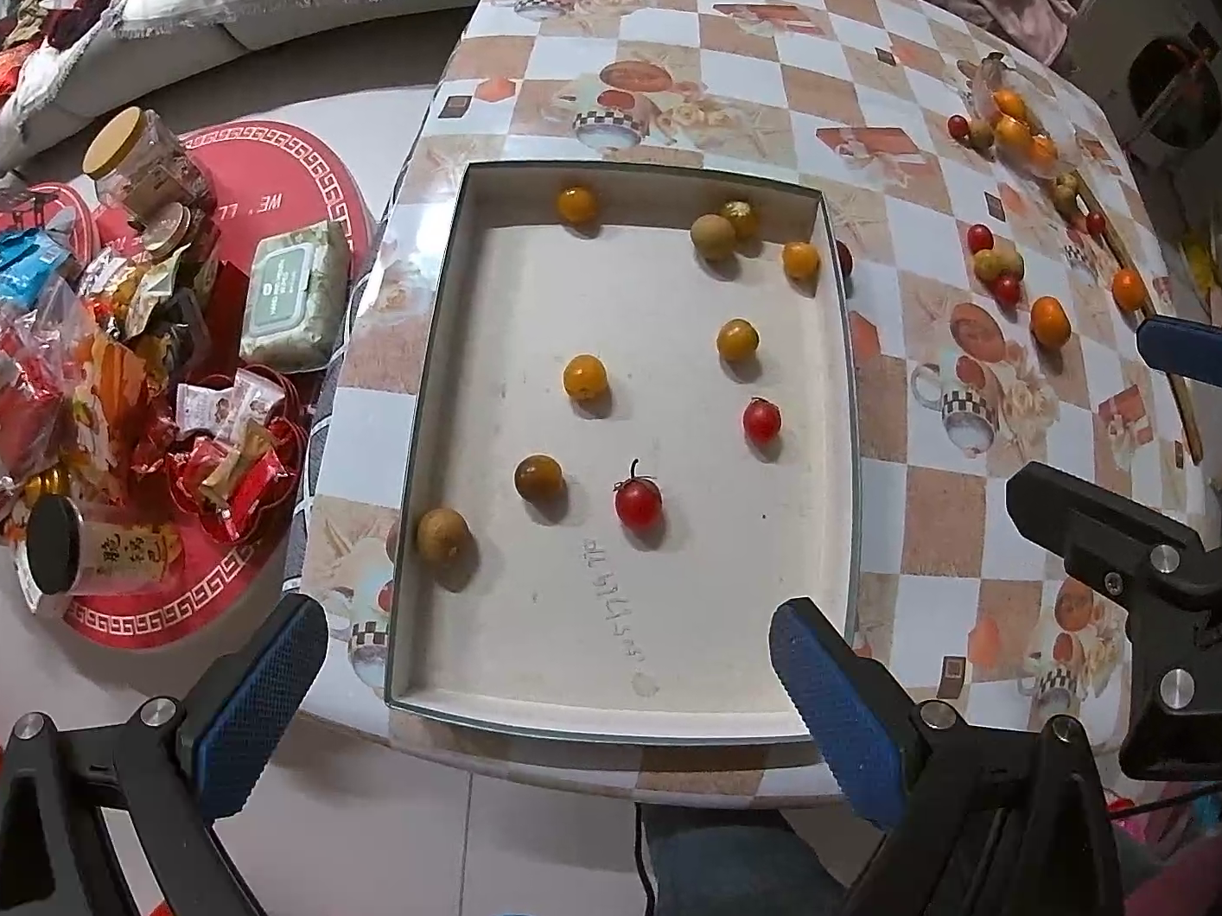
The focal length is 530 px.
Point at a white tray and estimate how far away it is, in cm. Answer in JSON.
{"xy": [513, 640], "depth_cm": 24.8}
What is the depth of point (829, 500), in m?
0.24
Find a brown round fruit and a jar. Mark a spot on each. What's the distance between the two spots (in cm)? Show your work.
Brown round fruit: pixel (442, 535), depth ~ 24.1 cm
Jar: pixel (139, 168), depth ~ 45.2 cm
Difference across the image ~ 59.8 cm
Depth difference = 45.2 - 24.1 = 21.1 cm
Total distance = sqrt(difference across the image**2 + depth difference**2) = sqrt(59.8**2 + 21.1**2) = 63.4 cm
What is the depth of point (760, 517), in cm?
25.1
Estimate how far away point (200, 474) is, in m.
0.44
